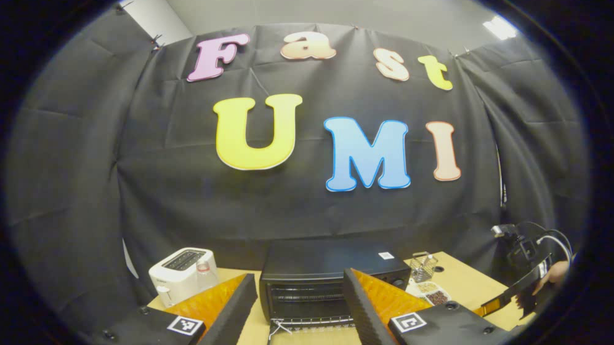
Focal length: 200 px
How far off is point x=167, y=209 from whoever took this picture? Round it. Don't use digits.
sixty-four centimetres
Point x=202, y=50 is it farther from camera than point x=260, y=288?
yes
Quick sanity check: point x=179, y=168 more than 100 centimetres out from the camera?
no
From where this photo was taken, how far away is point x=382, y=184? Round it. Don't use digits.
seventy-two centimetres
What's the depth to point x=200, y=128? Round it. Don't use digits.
sixty-eight centimetres
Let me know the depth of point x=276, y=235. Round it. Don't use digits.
sixty-eight centimetres
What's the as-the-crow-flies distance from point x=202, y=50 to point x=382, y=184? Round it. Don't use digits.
one hundred thirteen centimetres
